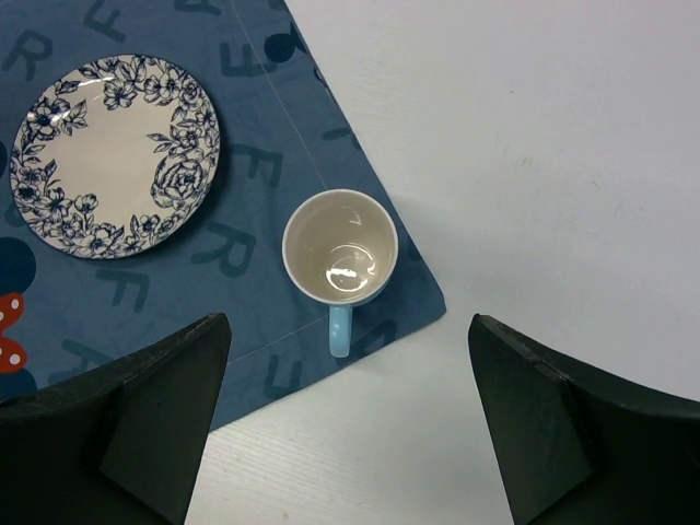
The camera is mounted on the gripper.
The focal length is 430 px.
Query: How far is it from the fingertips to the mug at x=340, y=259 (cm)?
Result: Around 25.3 centimetres
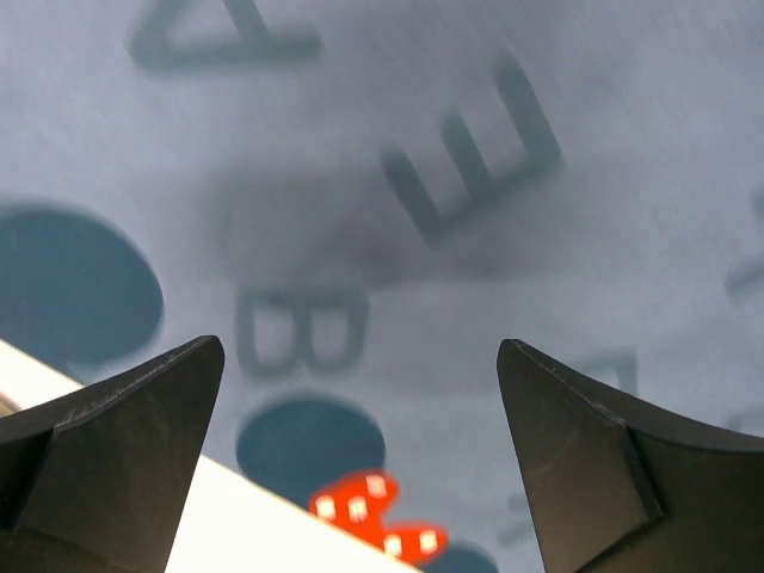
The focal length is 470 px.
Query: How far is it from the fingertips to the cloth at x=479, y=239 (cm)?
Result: Around 6.2 centimetres
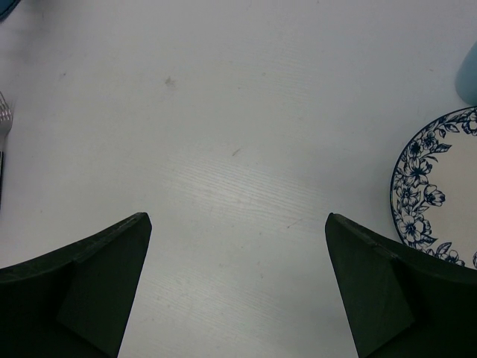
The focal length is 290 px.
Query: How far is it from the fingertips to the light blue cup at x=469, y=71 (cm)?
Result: Around 33.5 centimetres
